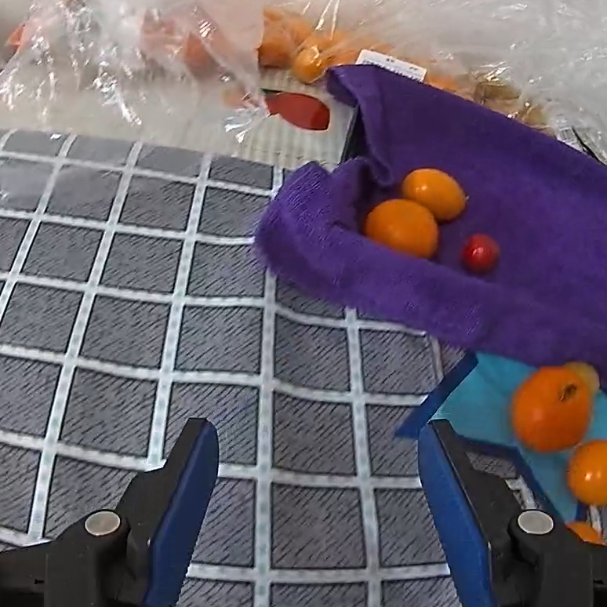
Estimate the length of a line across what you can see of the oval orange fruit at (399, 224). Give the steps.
Real span ≈ 3.8 cm
Edge pixels: (368, 214), (438, 237)
Span in the image = √((438 - 368)² + (237 - 214)²) = 74 px
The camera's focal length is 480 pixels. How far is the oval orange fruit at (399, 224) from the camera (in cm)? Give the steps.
Distance from the camera = focal length · real span / span in the image = 480 · 3.8 / 74 = 24.6 cm
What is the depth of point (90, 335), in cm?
19.3
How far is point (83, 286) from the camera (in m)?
0.206
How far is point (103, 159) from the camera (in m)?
0.245
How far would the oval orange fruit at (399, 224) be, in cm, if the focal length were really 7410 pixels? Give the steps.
Distance from the camera = focal length · real span / span in the image = 7410 · 3.8 / 74 = 380.5 cm
